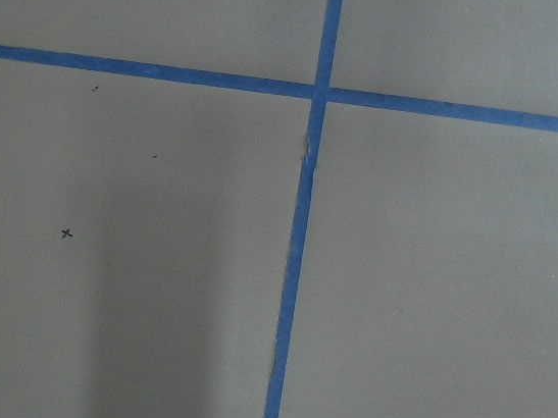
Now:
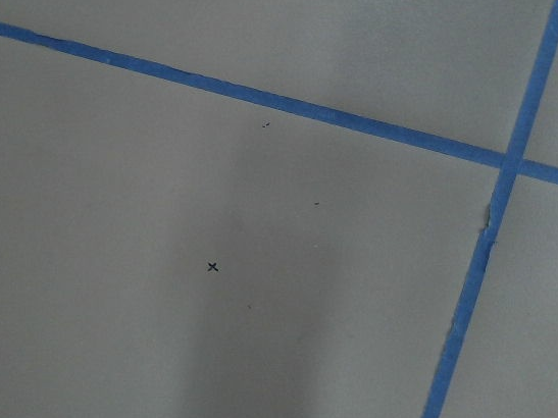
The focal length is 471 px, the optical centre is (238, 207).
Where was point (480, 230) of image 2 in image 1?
[302, 158]
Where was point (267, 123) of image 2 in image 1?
[96, 86]
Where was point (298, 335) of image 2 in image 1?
[157, 283]
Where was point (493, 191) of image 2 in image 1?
[308, 120]
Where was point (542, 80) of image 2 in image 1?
[336, 12]
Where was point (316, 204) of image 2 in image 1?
[154, 157]
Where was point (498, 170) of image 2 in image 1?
[309, 101]
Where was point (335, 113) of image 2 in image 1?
[157, 68]
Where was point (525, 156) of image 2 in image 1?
[331, 84]
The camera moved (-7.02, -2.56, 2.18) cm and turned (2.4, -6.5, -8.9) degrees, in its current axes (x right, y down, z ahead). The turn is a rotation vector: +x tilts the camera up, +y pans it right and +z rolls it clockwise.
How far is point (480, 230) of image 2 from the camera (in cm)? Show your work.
Match in image 1: (302, 158)
Lens distortion: small
Corrected for the turn = (302, 158) rotated by (-2.4, 6.5, 8.9) degrees = (363, 192)
Disparity in x = 363 − 480 = -117 px
Pixels from centre = 363 − 238 = 125 px
Depth = (focal length × move right − pixels from centre × move ahead) ÷ disparity = (471 × (-7.02) − 125 × 2.18) ÷ (-117) = (-3306.42 − 272.5) ÷ (-117) = -3578.92 ÷ (-117) = 30.6 cm
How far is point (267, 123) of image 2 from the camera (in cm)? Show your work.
Match in image 1: (96, 86)
Lens distortion: small
Corrected for the turn = (96, 86) rotated by (-2.4, 6.5, 8.9) degrees = (172, 94)
Disparity in x = 172 − 267 = -95 px
Pixels from centre = 172 − 238 = -66 px
Depth = (focal length × move right − pixels from centre × move ahead) ÷ disparity = (471 × (-7.02) − (-66) × 2.18) ÷ (-95) = (-3306.42 − (-143.88)) ÷ (-95) = -3162.54 ÷ (-95) = 33.3 cm
